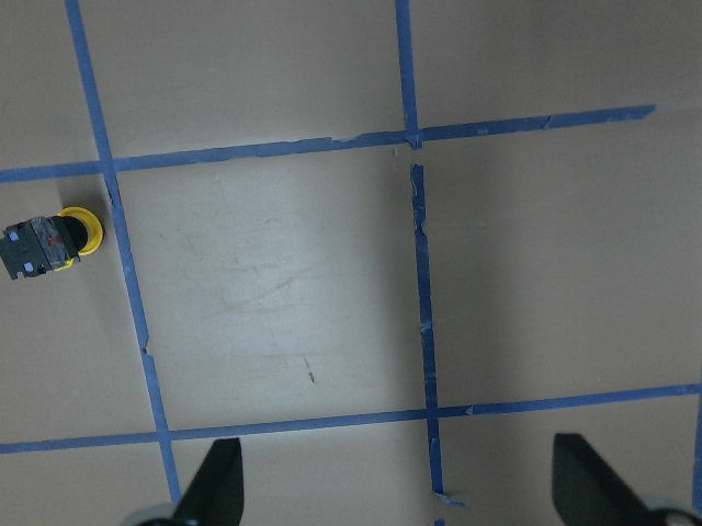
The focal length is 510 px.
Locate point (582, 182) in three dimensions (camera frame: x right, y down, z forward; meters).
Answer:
(0.181, -0.066, 0.403)

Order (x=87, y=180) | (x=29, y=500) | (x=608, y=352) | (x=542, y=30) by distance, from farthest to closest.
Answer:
(x=29, y=500) > (x=608, y=352) > (x=87, y=180) > (x=542, y=30)

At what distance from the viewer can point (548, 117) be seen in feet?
1.281

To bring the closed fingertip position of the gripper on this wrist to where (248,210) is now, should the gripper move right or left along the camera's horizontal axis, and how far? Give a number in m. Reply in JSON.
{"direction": "left", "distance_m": 0.097}

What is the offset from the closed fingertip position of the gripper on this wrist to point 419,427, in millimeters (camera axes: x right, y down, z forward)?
(46, 89, 297)

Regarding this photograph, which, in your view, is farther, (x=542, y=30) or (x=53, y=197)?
(x=53, y=197)

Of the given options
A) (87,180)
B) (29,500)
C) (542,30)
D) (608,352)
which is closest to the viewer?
(542,30)

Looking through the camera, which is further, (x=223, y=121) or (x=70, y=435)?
(x=70, y=435)

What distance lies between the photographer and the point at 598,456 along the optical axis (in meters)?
0.130

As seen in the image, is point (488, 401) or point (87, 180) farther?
point (488, 401)

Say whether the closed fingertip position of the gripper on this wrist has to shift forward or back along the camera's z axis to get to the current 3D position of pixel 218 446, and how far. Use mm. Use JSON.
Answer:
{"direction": "back", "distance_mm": 22}

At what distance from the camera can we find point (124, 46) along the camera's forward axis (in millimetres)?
377

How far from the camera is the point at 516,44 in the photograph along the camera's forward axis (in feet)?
1.237

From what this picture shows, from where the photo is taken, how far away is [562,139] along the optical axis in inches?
15.53

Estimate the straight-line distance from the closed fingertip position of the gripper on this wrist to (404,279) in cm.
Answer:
26.8

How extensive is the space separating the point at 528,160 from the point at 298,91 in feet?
0.608

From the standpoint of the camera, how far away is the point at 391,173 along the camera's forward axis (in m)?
0.401

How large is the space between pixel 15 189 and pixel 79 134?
2.78 inches

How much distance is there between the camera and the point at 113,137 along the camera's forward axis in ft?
1.290

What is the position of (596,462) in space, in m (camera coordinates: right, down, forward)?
(0.060, 0.049, 0.125)

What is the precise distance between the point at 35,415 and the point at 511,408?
0.425m

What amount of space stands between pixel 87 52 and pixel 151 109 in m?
0.061

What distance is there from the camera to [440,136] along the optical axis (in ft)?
1.291

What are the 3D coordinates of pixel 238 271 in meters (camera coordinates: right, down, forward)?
(-0.095, 0.005, 0.420)

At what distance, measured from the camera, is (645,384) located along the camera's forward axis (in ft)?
1.470

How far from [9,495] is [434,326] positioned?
0.428m

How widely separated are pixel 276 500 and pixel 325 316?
0.621ft
